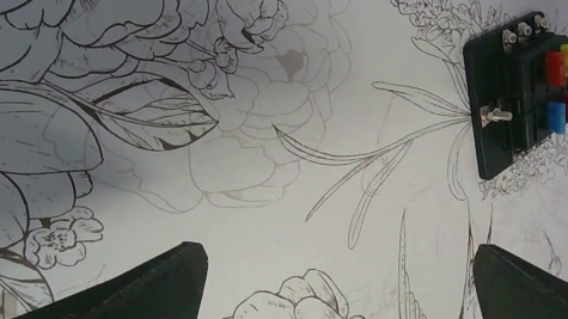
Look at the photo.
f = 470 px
Must the jaws be moved left so they line up with the blue fuse @ column 555, row 110? Reply YES or NO.

NO.

What's the spacing between the jaw tips and the red fuse @ column 555, row 57 in inches? Use a full sentence.

The separation between the fingertips and the red fuse @ column 555, row 57 measures 7.6 inches.

Distance from the jaw tips to the blue fuse @ column 555, row 110 along the approach axis in inches? Use a full sentence.

Looking down the gripper's axis, the fingertips are behind the blue fuse @ column 555, row 110 by 5.3 inches.

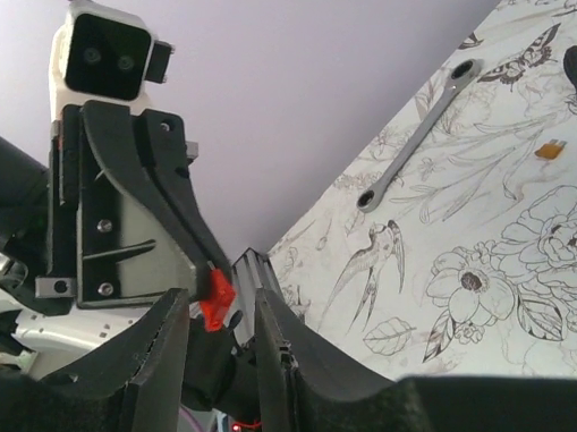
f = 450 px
Must the jaws be moved left so they line up with the bolt @ column 105, row 288? Reply YES or NO.

YES.

What's the spacing between the jaw tips and the flowered table cover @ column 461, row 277 in inches? Use a full sentence.

The separation between the fingertips and the flowered table cover measures 13.2 inches.

Distance from the jaw tips to the bolt @ column 105, row 288 along the approach axis in inches? Use a full sentence.

Looking down the gripper's axis, the fingertips are behind the bolt @ column 105, row 288 by 1.4 inches.

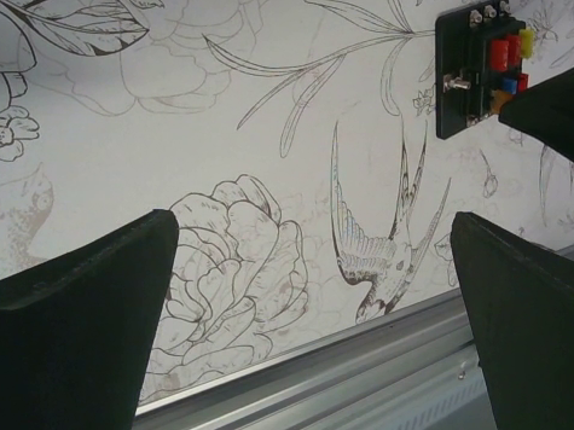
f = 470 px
Must the jaws be moved left so they line up with the blue fuse? Reply YES or NO.

NO.

Distance from the jaw tips to the blue fuse along the approach axis in inches? Use a full sentence.

Looking down the gripper's axis, the fingertips are behind the blue fuse by 6.5 inches.

